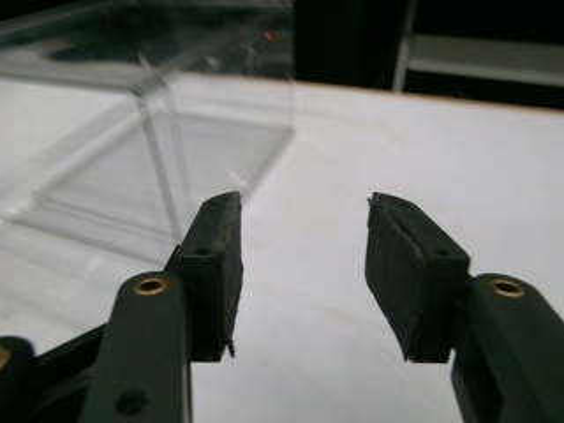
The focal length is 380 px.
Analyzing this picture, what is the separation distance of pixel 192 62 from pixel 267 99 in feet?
0.341

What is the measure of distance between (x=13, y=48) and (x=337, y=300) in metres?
0.255

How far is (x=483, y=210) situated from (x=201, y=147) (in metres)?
0.194

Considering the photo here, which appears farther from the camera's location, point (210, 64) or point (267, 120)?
point (267, 120)

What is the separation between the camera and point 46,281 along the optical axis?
224 millimetres

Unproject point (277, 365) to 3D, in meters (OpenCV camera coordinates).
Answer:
(-0.002, 0.073, 0.180)

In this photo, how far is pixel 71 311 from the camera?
207mm

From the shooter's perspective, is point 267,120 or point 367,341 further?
point 267,120

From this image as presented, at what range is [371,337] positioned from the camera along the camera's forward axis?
0.625 feet

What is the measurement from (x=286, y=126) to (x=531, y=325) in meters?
0.293

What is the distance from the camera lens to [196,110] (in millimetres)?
204

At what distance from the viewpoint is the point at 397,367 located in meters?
0.178

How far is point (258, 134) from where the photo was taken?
0.289m

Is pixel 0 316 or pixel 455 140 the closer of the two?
pixel 0 316

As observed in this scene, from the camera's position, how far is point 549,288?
0.699 ft

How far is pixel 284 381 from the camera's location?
174mm

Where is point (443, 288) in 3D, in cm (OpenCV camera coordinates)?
(3.1, 1.5, 7.3)
